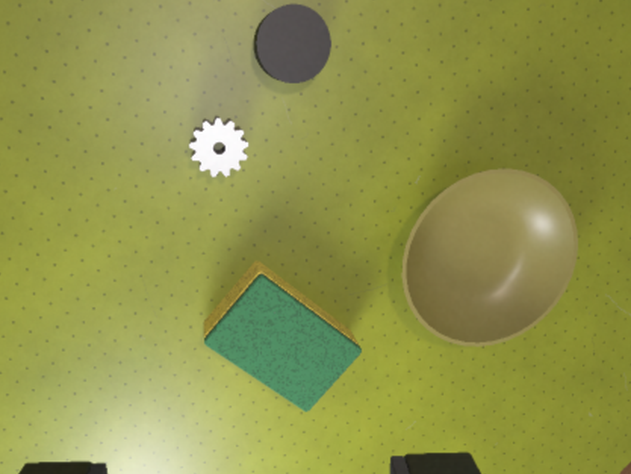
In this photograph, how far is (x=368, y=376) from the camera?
0.449m

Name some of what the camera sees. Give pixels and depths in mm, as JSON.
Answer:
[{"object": "sponge", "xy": [280, 336], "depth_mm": 389}, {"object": "gear", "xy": [218, 156], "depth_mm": 354}, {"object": "cap", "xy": [292, 44], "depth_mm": 346}, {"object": "bowl", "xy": [489, 258], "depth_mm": 436}]

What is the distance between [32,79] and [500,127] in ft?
1.017

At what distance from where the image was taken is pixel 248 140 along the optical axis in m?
0.377

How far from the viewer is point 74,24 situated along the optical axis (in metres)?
0.336

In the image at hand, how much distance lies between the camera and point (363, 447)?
468 millimetres

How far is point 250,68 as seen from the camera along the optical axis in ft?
1.196

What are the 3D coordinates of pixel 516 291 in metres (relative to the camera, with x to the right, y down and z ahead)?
(0.151, 0.041, 0.440)

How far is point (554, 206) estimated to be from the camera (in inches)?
16.14

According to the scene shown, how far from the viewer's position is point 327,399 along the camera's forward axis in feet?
1.469

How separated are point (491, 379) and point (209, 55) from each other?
1.087 ft

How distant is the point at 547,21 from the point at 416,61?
9.4 centimetres

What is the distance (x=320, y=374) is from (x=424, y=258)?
11.3 centimetres

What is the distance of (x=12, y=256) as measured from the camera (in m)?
0.368

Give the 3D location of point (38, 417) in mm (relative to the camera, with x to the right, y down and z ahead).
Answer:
(-198, 129, 404)
